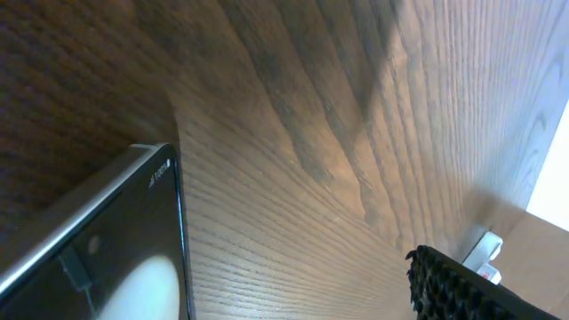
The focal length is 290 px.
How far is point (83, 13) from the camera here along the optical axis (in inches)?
2.24

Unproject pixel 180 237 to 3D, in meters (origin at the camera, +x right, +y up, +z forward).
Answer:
(-0.034, -0.025, 0.091)

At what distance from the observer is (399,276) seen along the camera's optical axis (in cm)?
31.0

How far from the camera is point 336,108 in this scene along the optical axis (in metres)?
0.117

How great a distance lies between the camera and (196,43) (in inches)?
2.85

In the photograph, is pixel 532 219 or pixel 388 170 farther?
pixel 532 219

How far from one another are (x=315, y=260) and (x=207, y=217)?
3.46 inches

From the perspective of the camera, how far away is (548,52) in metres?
0.267

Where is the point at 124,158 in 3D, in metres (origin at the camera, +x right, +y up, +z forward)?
(-0.040, 0.000, 0.071)

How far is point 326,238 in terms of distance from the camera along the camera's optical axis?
6.48 inches

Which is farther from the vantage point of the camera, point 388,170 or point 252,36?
point 388,170

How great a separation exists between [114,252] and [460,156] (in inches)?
10.40

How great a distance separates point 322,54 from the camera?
0.100m

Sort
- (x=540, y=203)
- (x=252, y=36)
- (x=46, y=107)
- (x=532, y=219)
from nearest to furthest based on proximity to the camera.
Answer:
(x=46, y=107)
(x=252, y=36)
(x=540, y=203)
(x=532, y=219)

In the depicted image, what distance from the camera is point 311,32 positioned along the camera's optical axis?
93 millimetres

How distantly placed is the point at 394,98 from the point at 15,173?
0.140 meters

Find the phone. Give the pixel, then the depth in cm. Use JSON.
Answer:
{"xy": [89, 258], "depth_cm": 5.6}

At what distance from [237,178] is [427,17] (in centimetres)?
10.9
